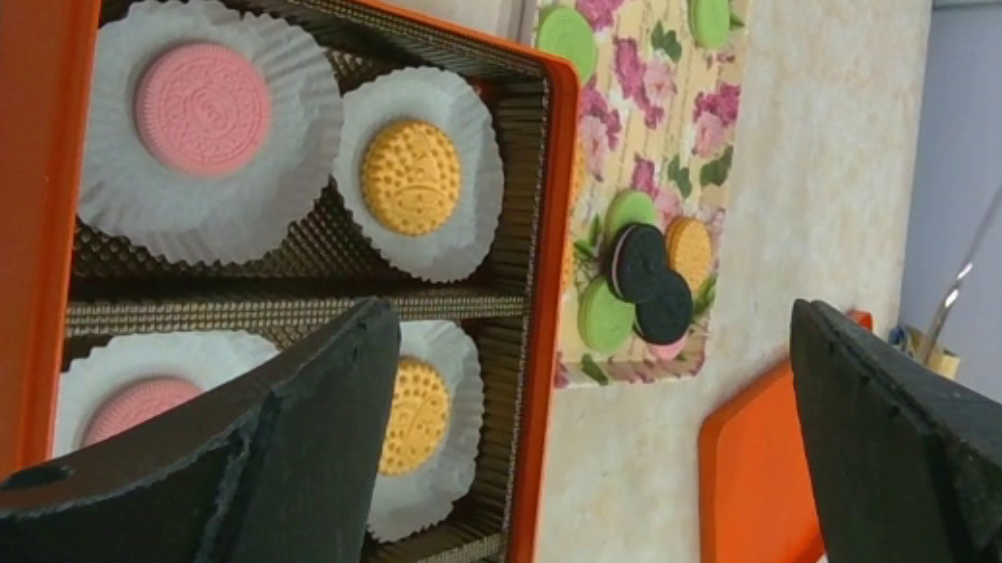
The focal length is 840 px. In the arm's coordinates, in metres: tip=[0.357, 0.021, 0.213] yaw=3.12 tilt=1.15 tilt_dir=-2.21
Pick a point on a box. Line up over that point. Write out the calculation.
Box: pixel (51, 130)
Going straight down, the gripper lands at: (130, 260)
Error right in the image ≈ -0.036 m
Error up in the image ≈ 0.038 m
Image right, in the arm's axes = (cos(yaw), sin(yaw)) = (cos(3.12), sin(3.12)) = (-1.000, 0.022)
Image up, in the arm's axes = (-sin(yaw), cos(yaw)) = (-0.022, -1.000)
Move = error right * image right + error up * image up = -0.036 * (-1.000, 0.022) + 0.038 * (-0.022, -1.000) = (0.035, -0.039) m
Target = tip + move = (0.357, 0.021) + (0.035, -0.039) = (0.392, -0.018) m
Distance to move = sqrt(0.035^2 + (-0.039)^2) = 0.052 m
Lined up to begin with (within 0.02 m)? 0.052 >= 0.02, so no
